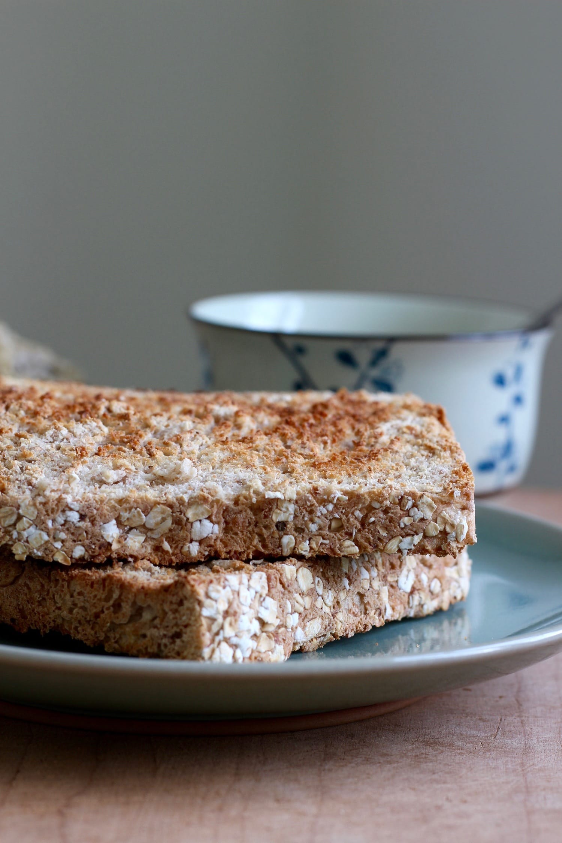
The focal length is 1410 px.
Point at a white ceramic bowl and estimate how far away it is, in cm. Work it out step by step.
Pixel: (389, 361)
Edges: (190, 313), (538, 393)
Apparent size = sqrt((538 - 190)^2 + (393 - 313)^2) = 357 px
Physical size: about 12.0 cm
Depth = focal length * physical size / apparent size = 1410 * 12.0 / 357 = 47.4 cm
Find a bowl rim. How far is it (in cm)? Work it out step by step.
Pixel: (376, 335)
Edges: (186, 313), (550, 325)
Apparent size = sqrt((550 - 186)^2 + (325 - 313)^2) = 364 px
Physical size: about 11.8 cm
Depth = focal length * physical size / apparent size = 1410 * 11.8 / 364 = 45.7 cm
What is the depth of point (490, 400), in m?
0.469
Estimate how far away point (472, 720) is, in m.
0.334
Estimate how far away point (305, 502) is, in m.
0.331
